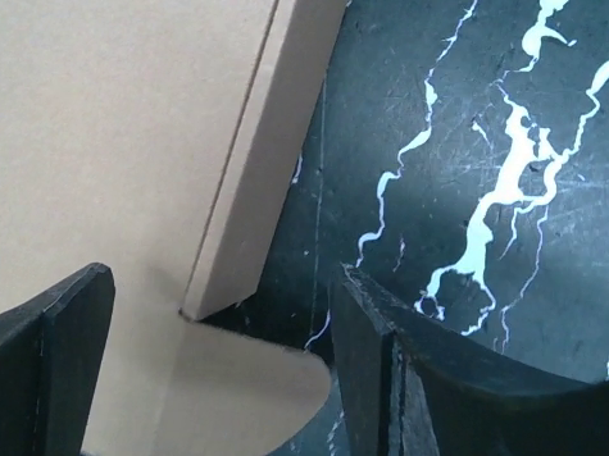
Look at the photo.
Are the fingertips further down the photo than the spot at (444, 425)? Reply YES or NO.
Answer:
NO.
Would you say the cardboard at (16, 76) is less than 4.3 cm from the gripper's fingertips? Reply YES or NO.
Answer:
NO.
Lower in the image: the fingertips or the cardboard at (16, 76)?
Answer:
The fingertips.
